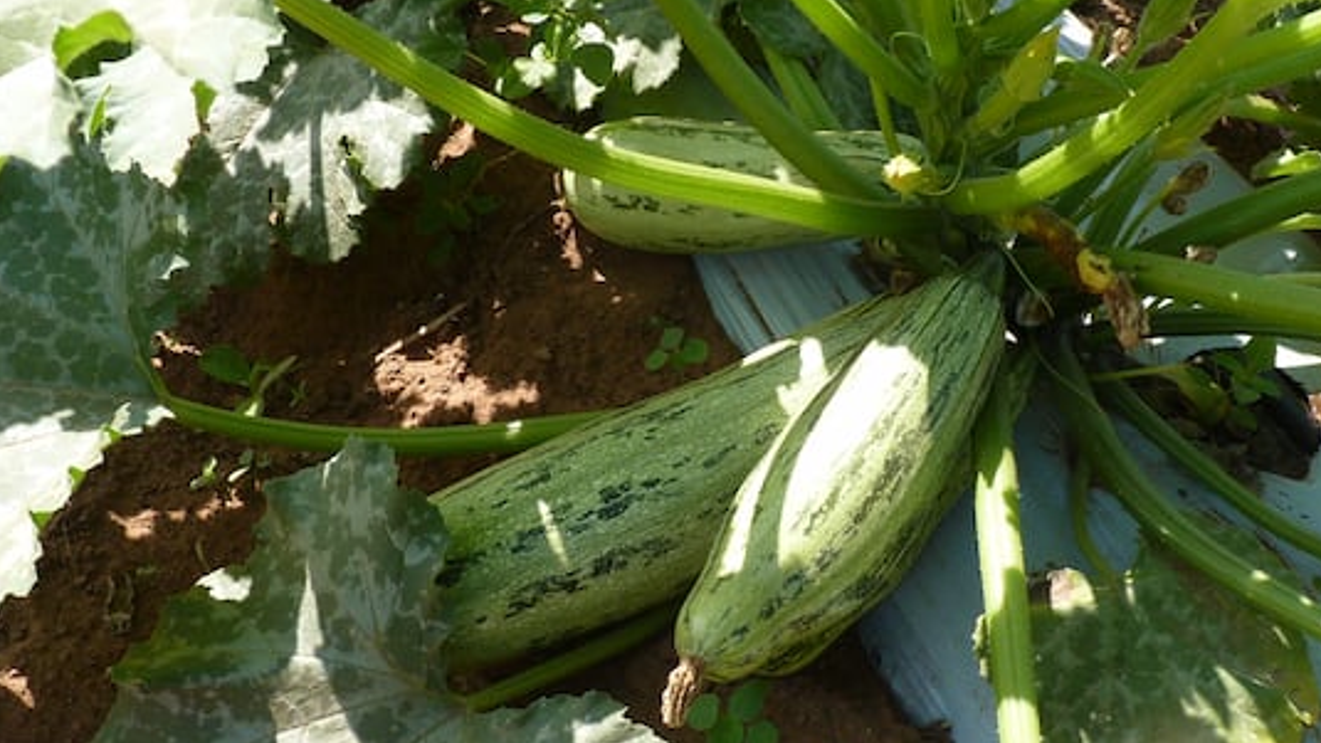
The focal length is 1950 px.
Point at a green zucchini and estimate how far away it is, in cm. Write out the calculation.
Location: (845, 492)
Edge pixels: (677, 724), (998, 260)
Size in pixels = sqrt((998 - 677)^2 + (724 - 260)^2) = 564 px
Actual size: about 21.2 cm
Depth = focal length * actual size / size in pixels = 1950 * 21.2 / 564 = 73.3 cm
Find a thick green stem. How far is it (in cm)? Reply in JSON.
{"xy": [591, 149], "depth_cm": 71.9}
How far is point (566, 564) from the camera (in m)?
0.754
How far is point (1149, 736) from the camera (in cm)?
73.9
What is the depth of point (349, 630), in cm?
69.2
